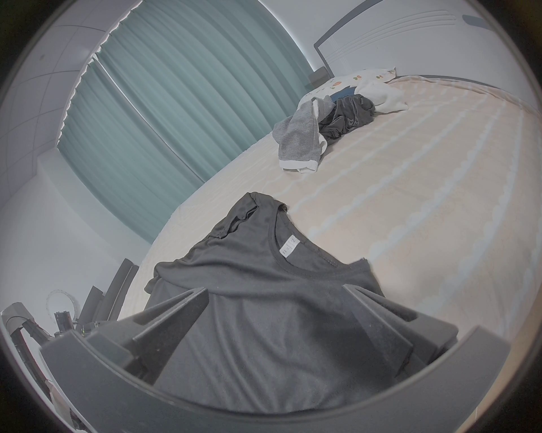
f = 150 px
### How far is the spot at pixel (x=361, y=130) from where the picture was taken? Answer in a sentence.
The scene depth at the spot at pixel (x=361, y=130) is 318 mm.

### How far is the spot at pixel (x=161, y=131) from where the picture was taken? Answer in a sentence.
The scene depth at the spot at pixel (x=161, y=131) is 1218 mm.

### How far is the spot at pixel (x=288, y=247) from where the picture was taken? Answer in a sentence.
The scene depth at the spot at pixel (x=288, y=247) is 212 mm.

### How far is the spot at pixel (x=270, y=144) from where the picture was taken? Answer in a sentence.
The scene depth at the spot at pixel (x=270, y=144) is 763 mm.

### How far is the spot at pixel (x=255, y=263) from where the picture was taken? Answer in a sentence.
The scene depth at the spot at pixel (x=255, y=263) is 225 mm.

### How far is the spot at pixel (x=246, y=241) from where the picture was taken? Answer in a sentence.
The scene depth at the spot at pixel (x=246, y=241) is 275 mm.

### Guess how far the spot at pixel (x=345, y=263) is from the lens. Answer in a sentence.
The range from the camera to the spot at pixel (x=345, y=263) is 150 mm.

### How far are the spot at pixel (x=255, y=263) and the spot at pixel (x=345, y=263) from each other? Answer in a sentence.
The distance separating the spot at pixel (x=255, y=263) and the spot at pixel (x=345, y=263) is roughly 133 mm.

